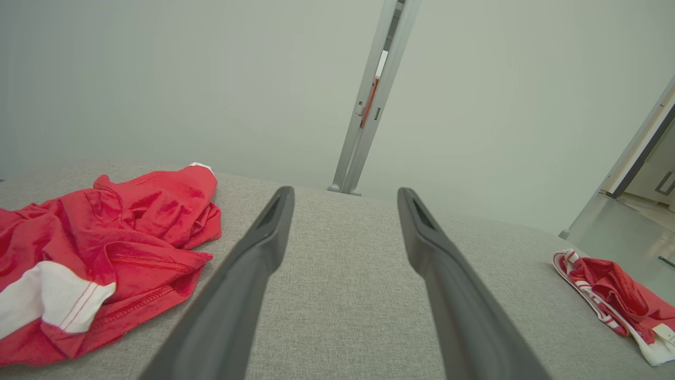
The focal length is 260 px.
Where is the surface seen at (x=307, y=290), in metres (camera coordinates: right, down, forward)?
(-0.032, 0.112, 0.260)

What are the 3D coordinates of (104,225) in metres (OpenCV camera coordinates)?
(-0.211, 0.041, 0.223)

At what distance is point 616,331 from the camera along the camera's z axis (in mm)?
331

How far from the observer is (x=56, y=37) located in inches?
21.65

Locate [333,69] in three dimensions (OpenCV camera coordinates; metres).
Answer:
(-0.013, -0.287, 0.666)

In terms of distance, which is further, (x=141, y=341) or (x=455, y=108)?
(x=455, y=108)

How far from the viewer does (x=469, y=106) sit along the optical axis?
75.4cm

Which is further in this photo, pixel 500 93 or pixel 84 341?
pixel 500 93

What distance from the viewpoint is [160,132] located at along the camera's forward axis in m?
0.68

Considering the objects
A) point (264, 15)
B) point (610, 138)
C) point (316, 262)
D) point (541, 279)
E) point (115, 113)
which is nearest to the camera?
point (316, 262)

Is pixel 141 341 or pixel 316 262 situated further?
pixel 316 262

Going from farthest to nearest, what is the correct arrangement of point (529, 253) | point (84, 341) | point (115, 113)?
point (115, 113)
point (529, 253)
point (84, 341)

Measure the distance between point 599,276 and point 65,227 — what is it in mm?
694

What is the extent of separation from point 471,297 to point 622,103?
1.22 metres

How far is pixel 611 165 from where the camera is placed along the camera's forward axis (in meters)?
0.92

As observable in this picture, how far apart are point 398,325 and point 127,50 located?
2.596 ft

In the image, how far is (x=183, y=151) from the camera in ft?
2.32

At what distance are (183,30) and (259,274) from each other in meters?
0.72

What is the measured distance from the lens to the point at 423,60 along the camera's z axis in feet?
2.23

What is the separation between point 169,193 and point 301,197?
0.20 m

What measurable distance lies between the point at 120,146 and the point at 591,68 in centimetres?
138.8

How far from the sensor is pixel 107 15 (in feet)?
1.80

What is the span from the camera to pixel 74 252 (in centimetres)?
19.3
